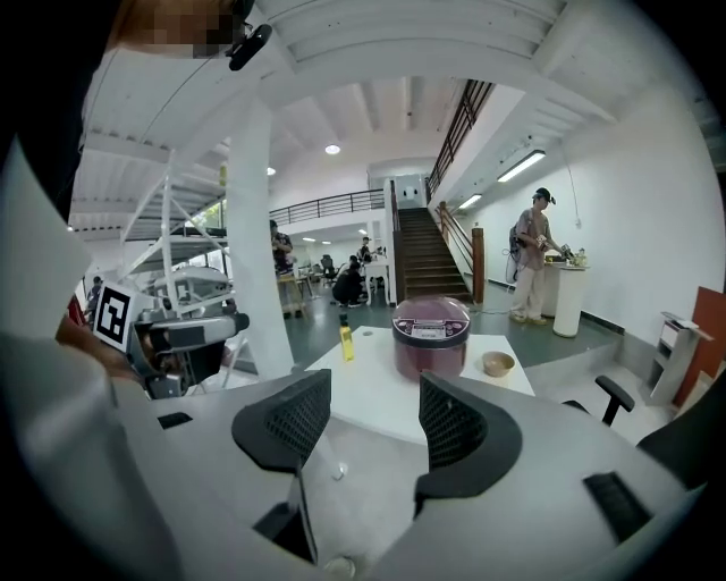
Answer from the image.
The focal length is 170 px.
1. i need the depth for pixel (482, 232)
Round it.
Close to 2.44 m.
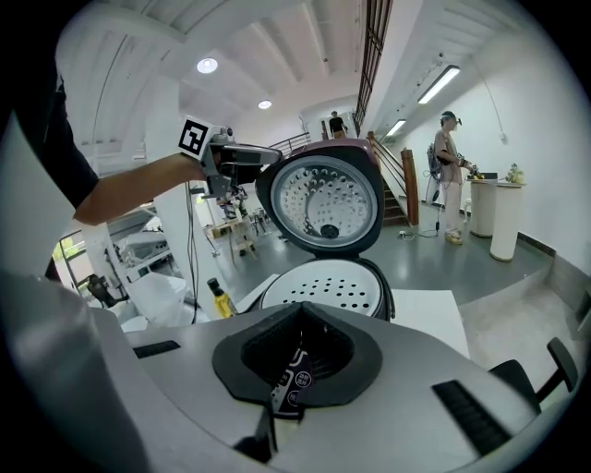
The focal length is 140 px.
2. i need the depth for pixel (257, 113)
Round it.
Close to 5.44 m.
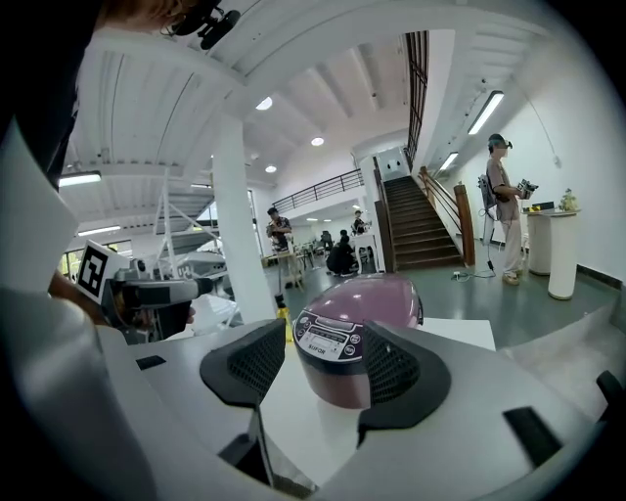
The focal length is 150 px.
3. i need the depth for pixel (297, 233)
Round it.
Close to 8.07 m.
